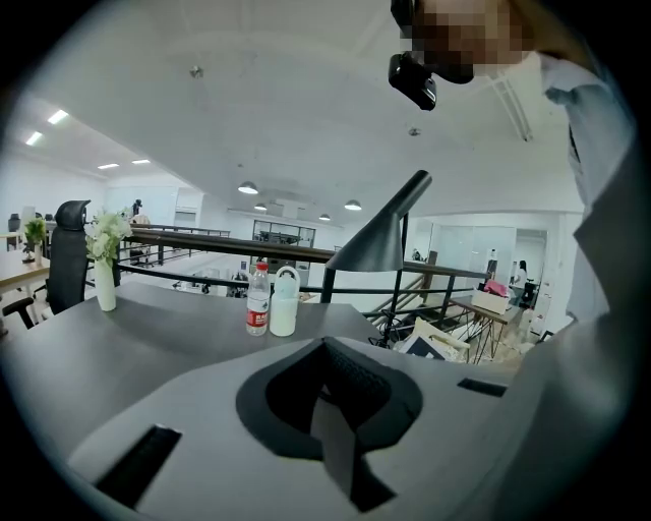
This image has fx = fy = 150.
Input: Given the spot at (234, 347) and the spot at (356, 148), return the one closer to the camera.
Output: The spot at (234, 347).
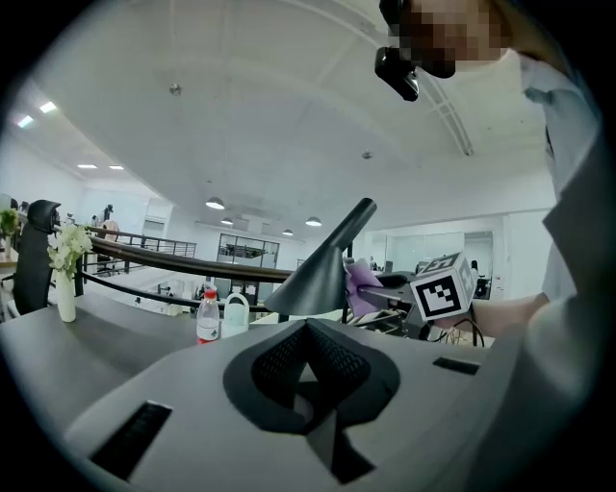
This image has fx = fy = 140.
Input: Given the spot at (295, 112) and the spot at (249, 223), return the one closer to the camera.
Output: The spot at (295, 112).
